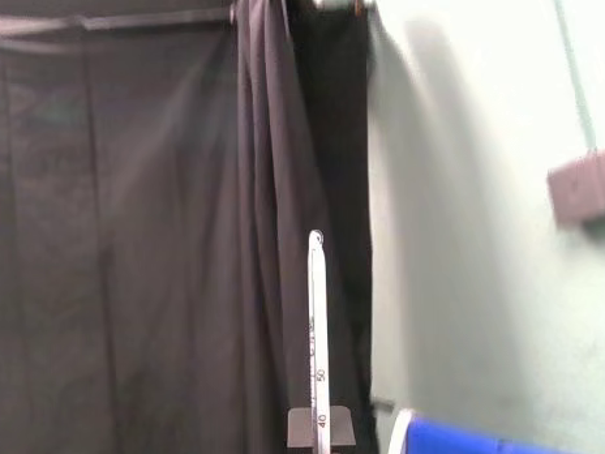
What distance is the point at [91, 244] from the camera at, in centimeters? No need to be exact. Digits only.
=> 117
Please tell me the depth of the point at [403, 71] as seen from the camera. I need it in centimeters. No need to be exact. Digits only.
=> 122
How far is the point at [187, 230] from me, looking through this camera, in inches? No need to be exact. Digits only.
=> 47
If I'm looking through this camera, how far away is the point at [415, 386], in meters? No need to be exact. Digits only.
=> 1.22
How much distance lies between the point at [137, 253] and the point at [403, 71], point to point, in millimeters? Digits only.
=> 756
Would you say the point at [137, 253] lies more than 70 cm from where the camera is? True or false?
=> true
